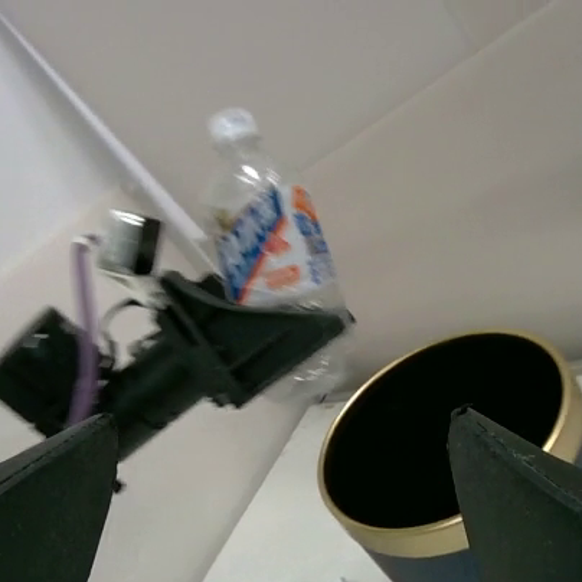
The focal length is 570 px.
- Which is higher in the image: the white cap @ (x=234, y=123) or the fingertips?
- the white cap @ (x=234, y=123)
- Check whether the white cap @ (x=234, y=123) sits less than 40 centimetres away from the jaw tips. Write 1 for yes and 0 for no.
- 1
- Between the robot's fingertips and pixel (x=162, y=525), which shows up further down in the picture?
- pixel (x=162, y=525)
